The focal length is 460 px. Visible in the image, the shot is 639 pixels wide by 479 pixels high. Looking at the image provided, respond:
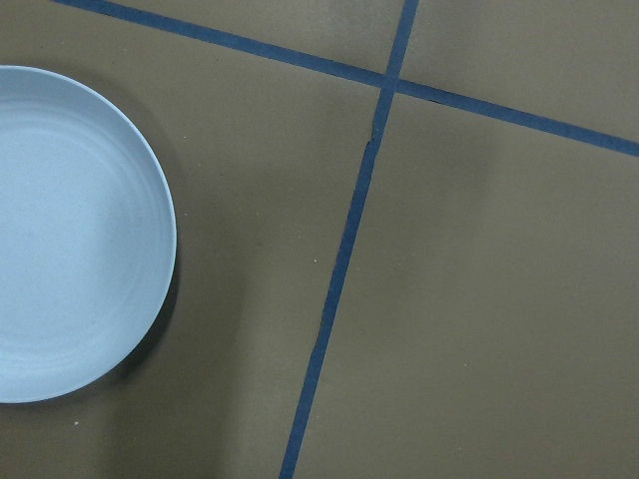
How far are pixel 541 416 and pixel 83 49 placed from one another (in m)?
0.433

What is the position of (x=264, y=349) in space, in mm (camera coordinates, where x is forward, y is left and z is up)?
(341, 42, -83)

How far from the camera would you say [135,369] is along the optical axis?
1.114 feet

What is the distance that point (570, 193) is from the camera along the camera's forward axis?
0.342 meters

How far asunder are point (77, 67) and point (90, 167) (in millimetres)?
74

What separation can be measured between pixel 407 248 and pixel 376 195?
0.046m

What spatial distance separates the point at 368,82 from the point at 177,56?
0.140 meters

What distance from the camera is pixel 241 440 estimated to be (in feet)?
1.123

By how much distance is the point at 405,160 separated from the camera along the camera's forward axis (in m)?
0.339

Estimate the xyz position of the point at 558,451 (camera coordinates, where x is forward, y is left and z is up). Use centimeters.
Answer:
(34.9, -18.0, -16.2)

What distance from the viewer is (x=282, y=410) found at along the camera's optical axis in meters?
0.343

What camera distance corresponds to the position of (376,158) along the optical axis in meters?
0.338

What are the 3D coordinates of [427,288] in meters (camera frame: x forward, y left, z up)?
(0.342, -0.079, -0.038)

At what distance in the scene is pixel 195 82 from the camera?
33.3 centimetres

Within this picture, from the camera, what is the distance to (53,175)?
327 mm

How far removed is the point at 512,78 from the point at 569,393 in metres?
0.240

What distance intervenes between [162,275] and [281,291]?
0.276 feet

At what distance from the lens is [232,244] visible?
33.8 centimetres
